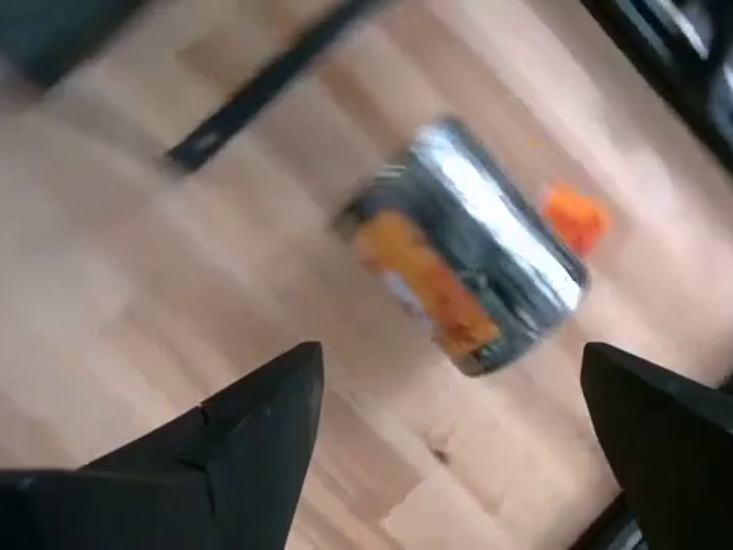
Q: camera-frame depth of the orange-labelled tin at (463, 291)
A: About 18.6cm
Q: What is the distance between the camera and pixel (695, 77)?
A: About 25.2cm
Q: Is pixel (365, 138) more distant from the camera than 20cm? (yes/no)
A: Yes
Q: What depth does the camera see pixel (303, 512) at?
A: About 26.4cm
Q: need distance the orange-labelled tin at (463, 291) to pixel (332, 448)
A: About 12.8cm
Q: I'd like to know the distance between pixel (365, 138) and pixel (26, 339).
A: About 19.5cm
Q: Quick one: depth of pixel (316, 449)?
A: About 26.4cm
